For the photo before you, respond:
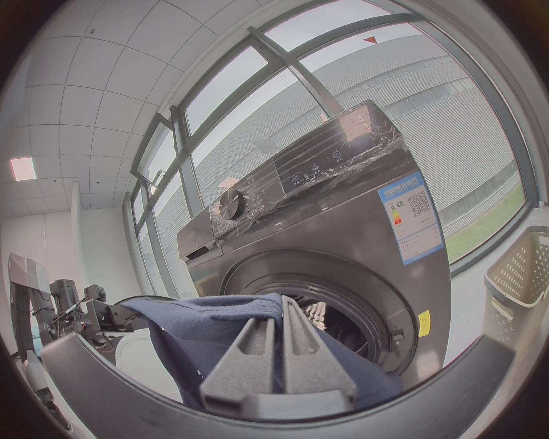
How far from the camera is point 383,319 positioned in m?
0.180

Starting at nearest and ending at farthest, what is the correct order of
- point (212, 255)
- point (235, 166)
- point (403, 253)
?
point (403, 253) < point (212, 255) < point (235, 166)

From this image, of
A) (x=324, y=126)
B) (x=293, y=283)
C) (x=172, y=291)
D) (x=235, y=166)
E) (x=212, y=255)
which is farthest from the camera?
(x=172, y=291)

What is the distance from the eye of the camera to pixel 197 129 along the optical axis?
1403mm

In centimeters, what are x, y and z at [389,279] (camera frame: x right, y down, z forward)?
(16.2, 8.7, 17.0)

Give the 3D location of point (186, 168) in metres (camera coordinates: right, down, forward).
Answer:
(-0.985, -0.553, 1.452)

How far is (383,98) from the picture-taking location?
67.0 cm

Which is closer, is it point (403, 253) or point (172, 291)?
point (403, 253)

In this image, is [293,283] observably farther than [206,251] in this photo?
No

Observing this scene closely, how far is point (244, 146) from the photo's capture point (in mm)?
1220

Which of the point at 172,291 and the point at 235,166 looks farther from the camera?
the point at 172,291

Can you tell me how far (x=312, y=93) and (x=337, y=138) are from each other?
1.067 metres

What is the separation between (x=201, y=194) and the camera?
150.1 centimetres

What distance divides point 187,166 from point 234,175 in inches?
26.60

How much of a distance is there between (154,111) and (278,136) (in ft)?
5.975

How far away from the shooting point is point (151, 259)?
91.50 inches

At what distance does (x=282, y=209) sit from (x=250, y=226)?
0.232 ft

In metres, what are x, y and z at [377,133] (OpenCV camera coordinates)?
(0.134, -0.110, 0.154)

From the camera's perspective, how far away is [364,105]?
0.531 feet

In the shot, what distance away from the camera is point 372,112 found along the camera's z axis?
15.6cm

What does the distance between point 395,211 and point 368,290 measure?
0.405ft

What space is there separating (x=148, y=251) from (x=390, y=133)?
3.586 metres

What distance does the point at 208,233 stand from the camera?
0.323 m
